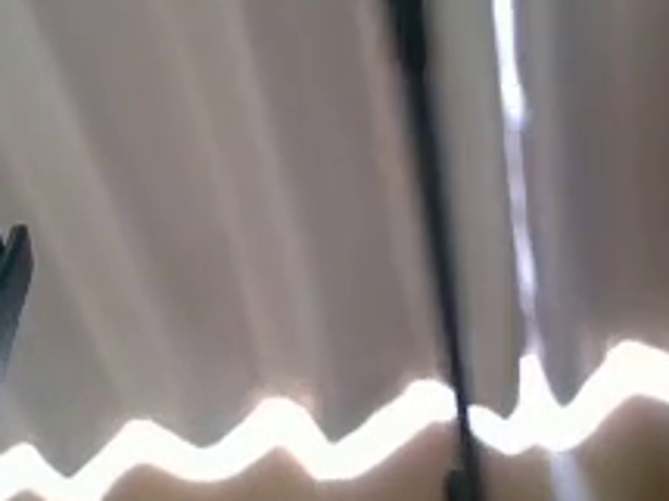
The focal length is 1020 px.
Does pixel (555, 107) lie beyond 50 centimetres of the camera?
Yes.
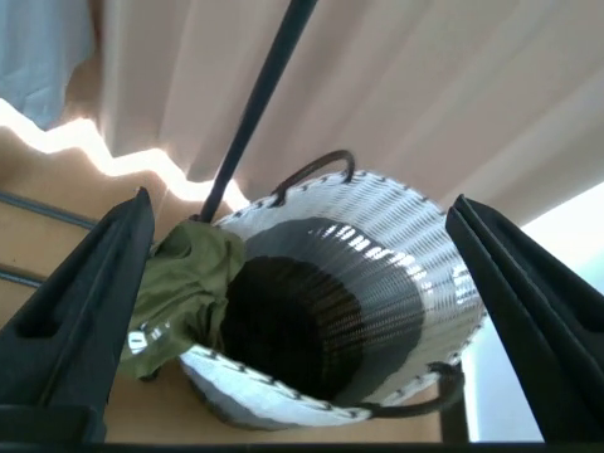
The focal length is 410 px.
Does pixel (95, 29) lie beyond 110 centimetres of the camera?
No.
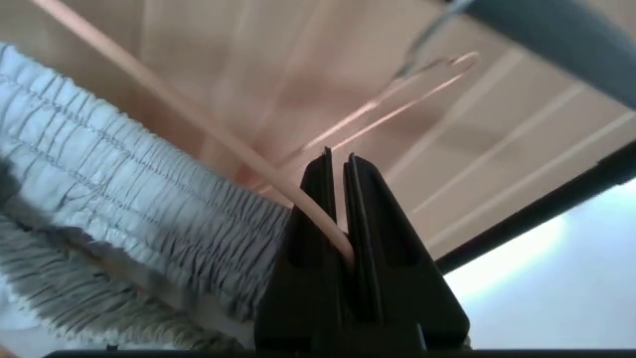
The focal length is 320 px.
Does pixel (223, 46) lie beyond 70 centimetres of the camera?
No.
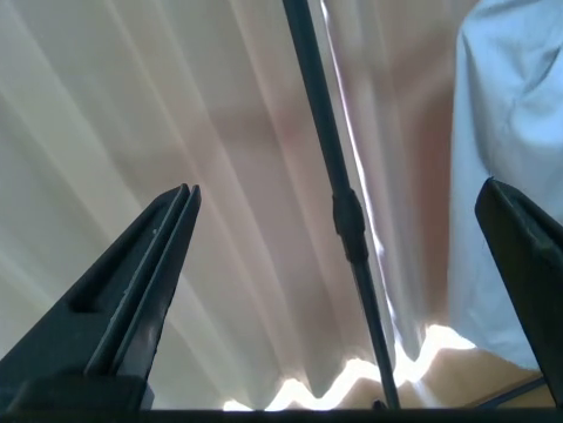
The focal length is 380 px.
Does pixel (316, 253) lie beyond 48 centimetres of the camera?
Yes.
